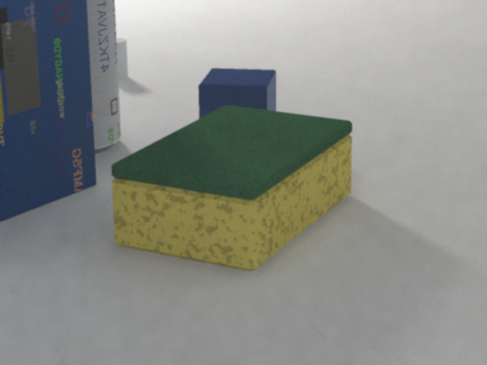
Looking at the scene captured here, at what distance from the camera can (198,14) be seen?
1.03 metres

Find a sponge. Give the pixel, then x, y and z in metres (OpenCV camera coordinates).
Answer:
[231, 185], at (-0.005, 0.001, 0.499)

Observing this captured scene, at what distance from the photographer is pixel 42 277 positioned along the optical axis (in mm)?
505

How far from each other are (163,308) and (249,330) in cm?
4.0

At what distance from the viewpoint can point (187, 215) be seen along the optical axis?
1.684 ft

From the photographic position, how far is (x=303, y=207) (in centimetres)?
54.4

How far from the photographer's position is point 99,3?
63.9 centimetres

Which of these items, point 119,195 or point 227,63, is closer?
point 119,195

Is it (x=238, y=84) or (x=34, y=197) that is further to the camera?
(x=238, y=84)

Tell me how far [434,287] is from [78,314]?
14.5cm

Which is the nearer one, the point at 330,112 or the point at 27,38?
the point at 27,38

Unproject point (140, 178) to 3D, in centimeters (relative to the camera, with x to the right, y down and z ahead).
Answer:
(-4.4, -0.2, 51.9)

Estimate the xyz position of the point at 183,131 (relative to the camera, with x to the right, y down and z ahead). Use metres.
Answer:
(-0.028, -0.024, 0.570)

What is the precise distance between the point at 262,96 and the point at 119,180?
15.1 centimetres

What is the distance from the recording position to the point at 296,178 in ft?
1.74

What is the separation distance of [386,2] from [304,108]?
0.36 metres

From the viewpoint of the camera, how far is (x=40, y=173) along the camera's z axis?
0.58 meters

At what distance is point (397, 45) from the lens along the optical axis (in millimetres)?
913
